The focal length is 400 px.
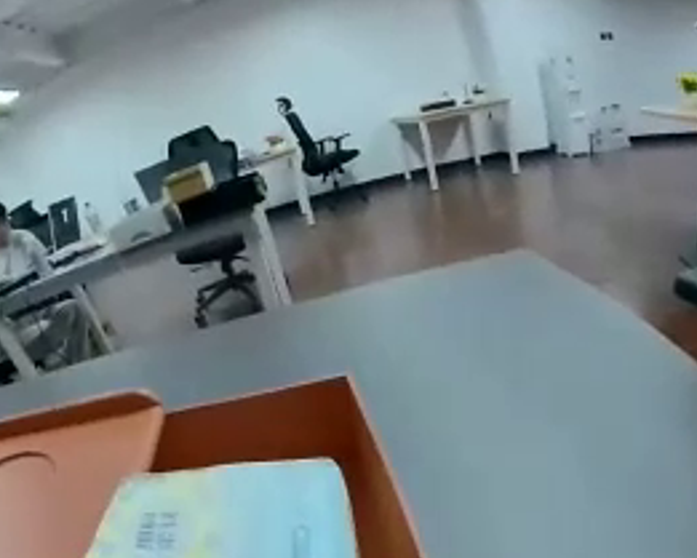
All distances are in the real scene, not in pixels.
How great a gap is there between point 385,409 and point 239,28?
450.4 cm

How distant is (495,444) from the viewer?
1.122 ft

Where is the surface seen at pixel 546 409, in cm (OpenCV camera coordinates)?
(18.7, 10.8, 37.6)

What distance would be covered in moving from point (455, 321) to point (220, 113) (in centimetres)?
413.9

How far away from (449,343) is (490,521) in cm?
23.9

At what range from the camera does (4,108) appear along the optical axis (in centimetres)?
343.7

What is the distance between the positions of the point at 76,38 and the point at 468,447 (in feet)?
16.405

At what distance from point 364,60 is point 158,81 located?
2.053 m

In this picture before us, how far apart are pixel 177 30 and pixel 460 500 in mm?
4694

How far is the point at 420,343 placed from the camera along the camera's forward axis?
49.7 cm

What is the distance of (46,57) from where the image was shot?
129.08 inches

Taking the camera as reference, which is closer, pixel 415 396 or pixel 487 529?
pixel 487 529

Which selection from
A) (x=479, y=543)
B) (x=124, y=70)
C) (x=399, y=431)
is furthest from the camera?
(x=124, y=70)

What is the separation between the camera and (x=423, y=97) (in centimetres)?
445.2

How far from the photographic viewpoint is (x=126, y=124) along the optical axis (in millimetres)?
3821

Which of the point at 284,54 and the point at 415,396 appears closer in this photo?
the point at 415,396

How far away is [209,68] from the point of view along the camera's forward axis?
390.7 cm

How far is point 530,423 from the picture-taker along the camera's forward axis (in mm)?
362

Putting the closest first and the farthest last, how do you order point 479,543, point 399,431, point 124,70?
1. point 479,543
2. point 399,431
3. point 124,70

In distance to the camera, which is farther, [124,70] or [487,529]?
[124,70]

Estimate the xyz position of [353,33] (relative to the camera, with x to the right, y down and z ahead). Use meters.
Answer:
(0.199, -2.462, 4.151)

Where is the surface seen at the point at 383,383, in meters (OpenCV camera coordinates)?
(0.040, 0.107, 0.436)

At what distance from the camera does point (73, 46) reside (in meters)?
3.495
